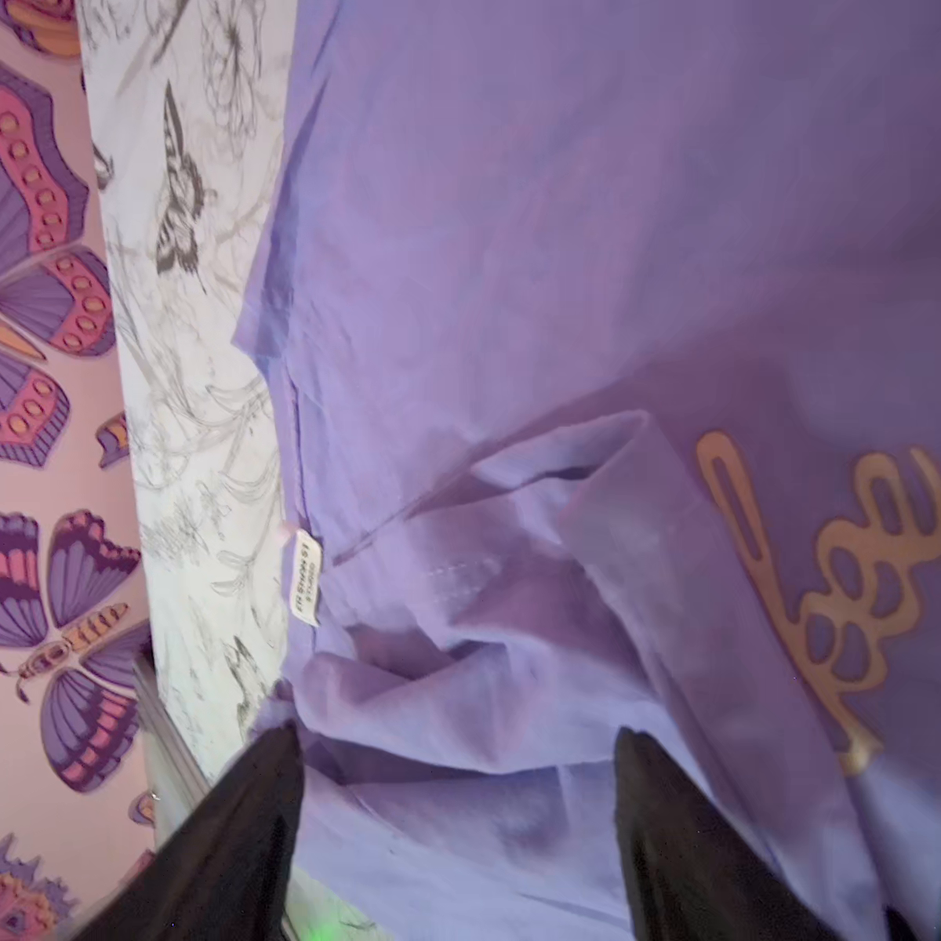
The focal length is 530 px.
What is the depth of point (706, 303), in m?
0.099
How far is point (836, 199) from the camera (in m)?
0.083
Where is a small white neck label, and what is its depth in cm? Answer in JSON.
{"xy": [307, 550], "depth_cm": 23.0}
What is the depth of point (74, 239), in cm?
40.5
